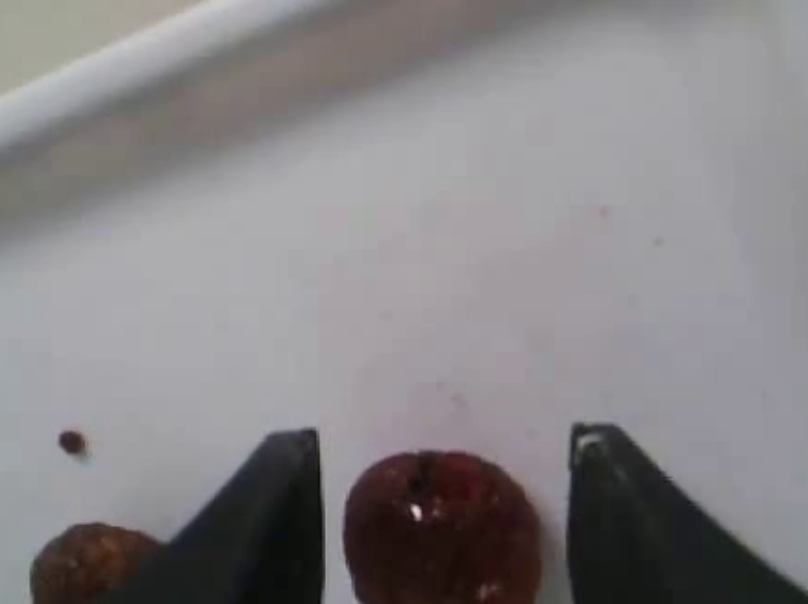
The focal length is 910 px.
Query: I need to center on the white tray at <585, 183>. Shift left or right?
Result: right
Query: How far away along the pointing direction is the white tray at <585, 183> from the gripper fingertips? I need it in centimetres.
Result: around 2.3 cm
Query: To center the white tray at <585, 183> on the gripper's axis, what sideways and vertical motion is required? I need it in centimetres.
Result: right: 2.0 cm and up: 3.6 cm
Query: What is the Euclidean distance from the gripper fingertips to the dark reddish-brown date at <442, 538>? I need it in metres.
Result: around 0.010 m
